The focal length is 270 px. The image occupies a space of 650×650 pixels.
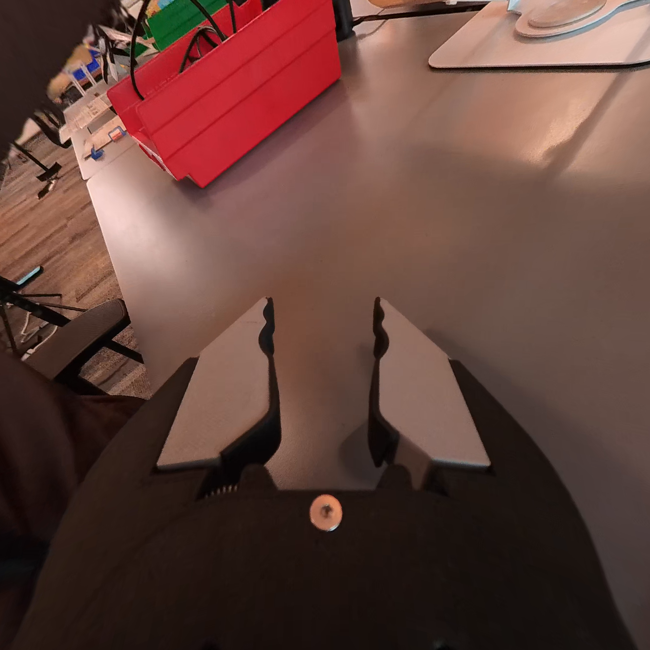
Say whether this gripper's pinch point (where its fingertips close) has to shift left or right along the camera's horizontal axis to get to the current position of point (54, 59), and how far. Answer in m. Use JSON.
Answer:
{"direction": "left", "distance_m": 0.275}

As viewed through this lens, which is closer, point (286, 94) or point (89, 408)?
point (89, 408)

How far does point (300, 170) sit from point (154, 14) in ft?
3.643

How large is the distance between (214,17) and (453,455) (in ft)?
2.131

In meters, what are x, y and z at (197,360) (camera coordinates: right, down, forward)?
(-0.042, 0.012, 0.091)

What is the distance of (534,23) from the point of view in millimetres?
281

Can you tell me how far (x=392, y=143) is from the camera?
28.1 centimetres

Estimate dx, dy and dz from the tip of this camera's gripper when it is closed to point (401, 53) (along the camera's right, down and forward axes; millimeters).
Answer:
(105, -359, 222)

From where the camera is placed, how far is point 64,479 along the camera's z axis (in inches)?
9.15

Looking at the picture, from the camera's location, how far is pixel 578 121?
0.212 meters

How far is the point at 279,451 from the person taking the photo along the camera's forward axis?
0.543 ft

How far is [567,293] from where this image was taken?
0.154 metres

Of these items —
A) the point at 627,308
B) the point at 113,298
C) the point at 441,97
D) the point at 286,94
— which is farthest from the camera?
the point at 113,298

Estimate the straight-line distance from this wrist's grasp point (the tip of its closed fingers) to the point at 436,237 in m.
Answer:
0.111

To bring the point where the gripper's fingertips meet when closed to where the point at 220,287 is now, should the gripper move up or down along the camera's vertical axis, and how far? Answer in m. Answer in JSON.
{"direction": "up", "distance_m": 0.021}

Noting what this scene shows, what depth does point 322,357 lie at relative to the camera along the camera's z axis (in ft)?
0.611

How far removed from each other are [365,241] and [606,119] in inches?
7.75

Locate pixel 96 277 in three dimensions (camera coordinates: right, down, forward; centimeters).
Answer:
(-168.2, -35.2, 200.6)

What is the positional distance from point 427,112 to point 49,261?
11.110ft

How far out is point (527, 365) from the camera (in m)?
0.144

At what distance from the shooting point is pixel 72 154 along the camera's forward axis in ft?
13.701

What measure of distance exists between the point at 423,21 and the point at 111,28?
1.399 meters

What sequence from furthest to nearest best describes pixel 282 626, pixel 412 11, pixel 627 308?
pixel 412 11 > pixel 627 308 > pixel 282 626

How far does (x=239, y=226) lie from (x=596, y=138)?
1.019 feet

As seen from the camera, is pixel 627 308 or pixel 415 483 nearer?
pixel 415 483

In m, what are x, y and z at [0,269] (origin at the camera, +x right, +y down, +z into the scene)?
(-3.297, -0.563, 2.773)

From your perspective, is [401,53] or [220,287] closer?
[220,287]
